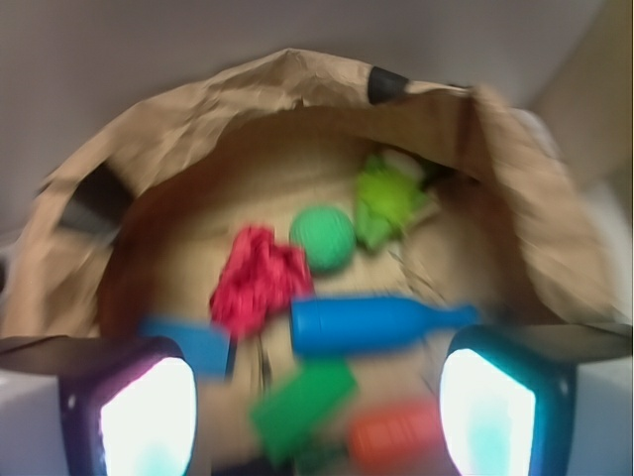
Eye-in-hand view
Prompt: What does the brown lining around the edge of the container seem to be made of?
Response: Brown paper

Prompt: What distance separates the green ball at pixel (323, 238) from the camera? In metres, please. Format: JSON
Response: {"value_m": 0.195}

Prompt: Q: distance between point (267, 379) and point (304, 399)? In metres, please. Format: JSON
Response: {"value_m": 0.024}

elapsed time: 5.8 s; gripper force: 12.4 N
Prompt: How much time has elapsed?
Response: 5.8 s

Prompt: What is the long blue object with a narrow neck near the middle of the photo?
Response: It looks like a blue bottle.

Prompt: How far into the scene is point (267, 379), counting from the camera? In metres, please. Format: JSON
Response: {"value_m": 0.182}

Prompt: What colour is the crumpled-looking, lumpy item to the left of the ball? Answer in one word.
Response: Red

